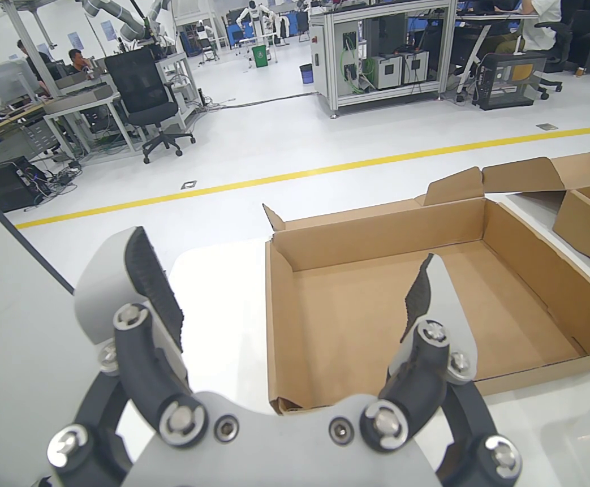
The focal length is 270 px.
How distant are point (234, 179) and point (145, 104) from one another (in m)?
1.481

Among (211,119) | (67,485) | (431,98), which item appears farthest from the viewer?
(211,119)

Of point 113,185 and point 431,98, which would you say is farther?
point 431,98

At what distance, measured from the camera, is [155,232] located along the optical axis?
184.9 centimetres

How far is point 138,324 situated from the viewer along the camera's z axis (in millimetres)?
76

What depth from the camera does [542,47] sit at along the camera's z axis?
244.9cm

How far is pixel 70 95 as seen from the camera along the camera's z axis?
287.0 cm

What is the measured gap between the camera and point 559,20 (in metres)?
2.237

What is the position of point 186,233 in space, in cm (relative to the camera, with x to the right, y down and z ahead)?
(-72.8, -6.5, 178.8)

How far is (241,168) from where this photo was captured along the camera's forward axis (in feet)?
7.759

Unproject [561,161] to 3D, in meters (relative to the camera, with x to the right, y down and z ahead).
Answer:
(0.426, -0.131, 0.417)

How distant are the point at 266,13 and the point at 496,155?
239.93 inches

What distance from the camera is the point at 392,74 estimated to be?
2.697 m

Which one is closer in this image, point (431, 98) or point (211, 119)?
point (431, 98)

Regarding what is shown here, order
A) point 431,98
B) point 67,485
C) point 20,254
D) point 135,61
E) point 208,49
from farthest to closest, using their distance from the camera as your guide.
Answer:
point 208,49 > point 431,98 > point 135,61 > point 20,254 > point 67,485

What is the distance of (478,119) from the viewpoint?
242.5cm

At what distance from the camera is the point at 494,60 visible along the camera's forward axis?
238.9cm

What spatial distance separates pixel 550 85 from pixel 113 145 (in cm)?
513.6

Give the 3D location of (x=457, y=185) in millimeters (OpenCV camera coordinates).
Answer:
(276, -99, 462)

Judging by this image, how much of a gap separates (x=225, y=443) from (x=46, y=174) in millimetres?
4266

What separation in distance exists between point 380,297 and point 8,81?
4750 millimetres

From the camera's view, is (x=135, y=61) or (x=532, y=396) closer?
(x=532, y=396)

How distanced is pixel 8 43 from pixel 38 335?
5.417 metres
